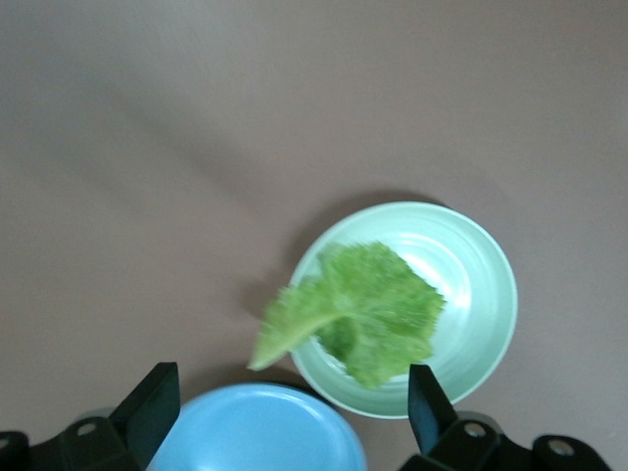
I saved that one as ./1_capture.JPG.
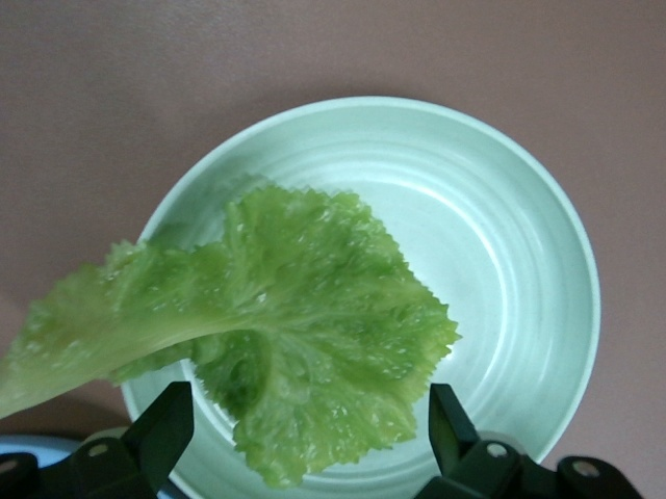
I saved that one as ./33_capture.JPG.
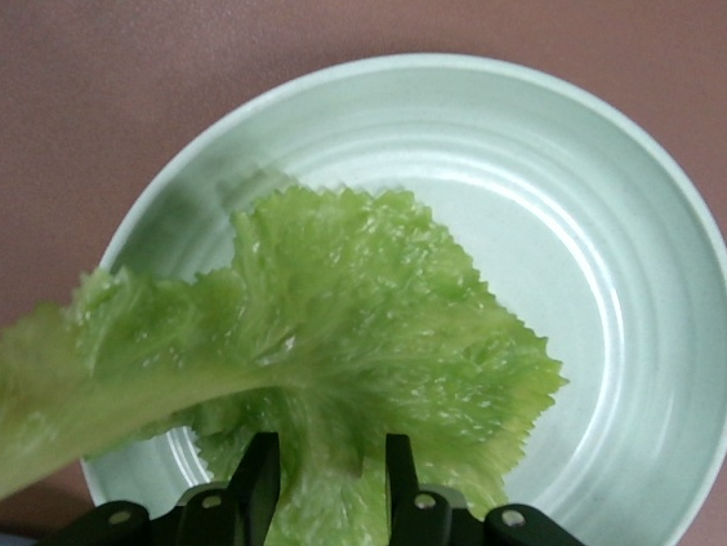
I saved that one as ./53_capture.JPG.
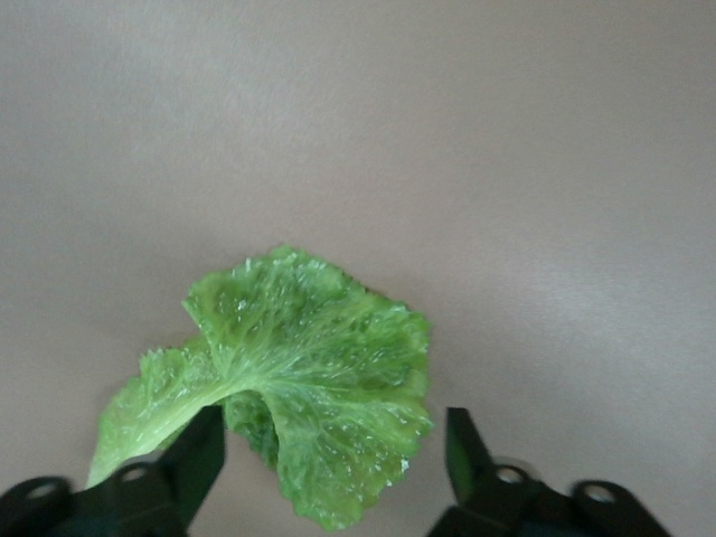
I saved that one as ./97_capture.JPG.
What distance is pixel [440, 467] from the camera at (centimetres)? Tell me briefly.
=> About 22.9 centimeters from the camera.
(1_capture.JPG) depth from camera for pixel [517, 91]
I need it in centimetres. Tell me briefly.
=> Roughly 32.2 centimeters.
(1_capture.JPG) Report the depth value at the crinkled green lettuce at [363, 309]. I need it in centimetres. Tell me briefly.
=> Roughly 33.4 centimeters from the viewpoint.
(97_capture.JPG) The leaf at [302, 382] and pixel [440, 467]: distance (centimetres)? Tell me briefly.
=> Roughly 9.1 centimeters in a straight line.
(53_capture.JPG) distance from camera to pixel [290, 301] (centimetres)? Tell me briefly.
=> Its depth is about 13.4 centimeters.
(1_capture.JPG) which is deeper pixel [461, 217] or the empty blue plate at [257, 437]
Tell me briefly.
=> The empty blue plate at [257, 437] sits farther back.
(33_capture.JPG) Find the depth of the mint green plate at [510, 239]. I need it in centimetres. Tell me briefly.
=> About 17.6 centimeters from the camera.
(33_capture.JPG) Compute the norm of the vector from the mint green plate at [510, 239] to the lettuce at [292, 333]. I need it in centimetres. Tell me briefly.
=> 10.4 centimeters
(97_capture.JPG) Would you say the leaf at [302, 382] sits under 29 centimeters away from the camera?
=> yes
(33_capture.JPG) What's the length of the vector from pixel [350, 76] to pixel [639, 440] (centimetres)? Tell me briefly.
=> Just about 25.1 centimeters.
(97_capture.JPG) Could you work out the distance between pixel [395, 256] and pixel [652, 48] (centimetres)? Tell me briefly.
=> Close to 15.6 centimeters.
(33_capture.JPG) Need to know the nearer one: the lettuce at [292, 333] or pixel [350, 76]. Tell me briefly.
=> The nearer one is the lettuce at [292, 333].
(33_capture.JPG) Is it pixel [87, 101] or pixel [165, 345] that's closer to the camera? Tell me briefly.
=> I'd say pixel [165, 345].
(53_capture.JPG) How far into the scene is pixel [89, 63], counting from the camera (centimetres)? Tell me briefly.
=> That's 14.7 centimeters.
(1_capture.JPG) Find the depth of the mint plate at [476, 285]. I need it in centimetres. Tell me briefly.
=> Approximately 34.5 centimeters.
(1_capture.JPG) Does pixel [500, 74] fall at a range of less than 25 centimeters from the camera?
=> no
